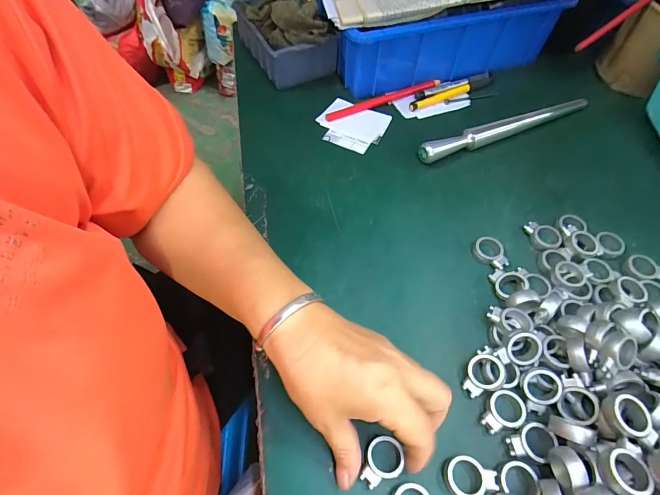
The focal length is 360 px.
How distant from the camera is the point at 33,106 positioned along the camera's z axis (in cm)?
14.4

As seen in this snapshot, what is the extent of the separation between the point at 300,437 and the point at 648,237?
37.8 cm

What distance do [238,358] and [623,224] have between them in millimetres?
466

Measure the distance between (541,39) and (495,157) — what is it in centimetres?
18.9

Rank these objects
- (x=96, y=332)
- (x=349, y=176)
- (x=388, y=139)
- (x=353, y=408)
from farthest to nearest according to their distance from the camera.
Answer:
(x=388, y=139) → (x=349, y=176) → (x=353, y=408) → (x=96, y=332)

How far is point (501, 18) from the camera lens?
43.5 cm

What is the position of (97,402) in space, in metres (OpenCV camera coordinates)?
(-0.112, 0.075, 0.169)

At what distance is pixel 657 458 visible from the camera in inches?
8.76

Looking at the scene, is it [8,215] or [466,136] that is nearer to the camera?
[8,215]

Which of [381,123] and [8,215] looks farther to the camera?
[381,123]

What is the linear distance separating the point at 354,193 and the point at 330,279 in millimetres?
101

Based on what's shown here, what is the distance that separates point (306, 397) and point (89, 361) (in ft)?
0.38

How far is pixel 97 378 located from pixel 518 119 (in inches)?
18.69

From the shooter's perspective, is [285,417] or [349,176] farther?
[349,176]

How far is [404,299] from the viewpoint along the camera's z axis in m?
0.33

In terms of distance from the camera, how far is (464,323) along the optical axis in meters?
0.31

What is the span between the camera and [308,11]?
0.44 metres

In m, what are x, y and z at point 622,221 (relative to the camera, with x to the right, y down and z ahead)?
(0.291, -0.025, 0.370)

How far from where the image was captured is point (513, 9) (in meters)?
0.43

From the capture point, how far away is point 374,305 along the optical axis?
327mm

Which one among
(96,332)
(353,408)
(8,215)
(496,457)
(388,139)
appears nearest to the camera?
(8,215)

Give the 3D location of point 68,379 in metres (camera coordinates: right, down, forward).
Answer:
(-0.117, 0.059, 0.156)

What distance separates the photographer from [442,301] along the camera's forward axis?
328 millimetres
